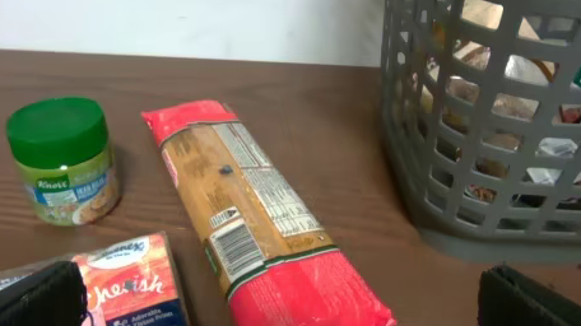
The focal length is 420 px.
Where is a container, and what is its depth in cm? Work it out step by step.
Location: (56, 127)
Edges: (49, 100), (80, 224)
Apparent size = √((80 − 49)² + (224 − 100)²) = 128 px
Actual size ≈ 9.7 cm
Depth = focal length × actual size ÷ apparent size = 420 × 9.7 ÷ 128 = 31.8 cm
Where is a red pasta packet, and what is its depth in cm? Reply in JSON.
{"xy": [308, 311], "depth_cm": 23.9}
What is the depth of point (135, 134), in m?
0.438
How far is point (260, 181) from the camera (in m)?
0.335
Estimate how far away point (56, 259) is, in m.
0.294
